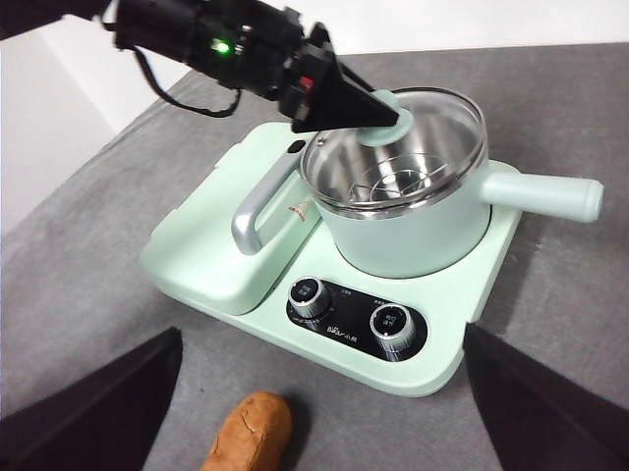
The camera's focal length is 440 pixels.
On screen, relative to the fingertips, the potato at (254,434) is lower.
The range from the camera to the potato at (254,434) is 35.1 cm.
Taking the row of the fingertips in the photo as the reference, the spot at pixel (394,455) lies below it.
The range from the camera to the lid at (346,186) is 39.7 cm.
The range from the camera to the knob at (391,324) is 34.6 cm.
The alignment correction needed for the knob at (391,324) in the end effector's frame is 5.3 cm to the right and 11.9 cm down.
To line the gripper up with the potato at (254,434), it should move 5.5 cm to the left and 20.2 cm down.
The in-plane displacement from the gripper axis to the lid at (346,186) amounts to 2.1 cm to the right and 3.2 cm down.
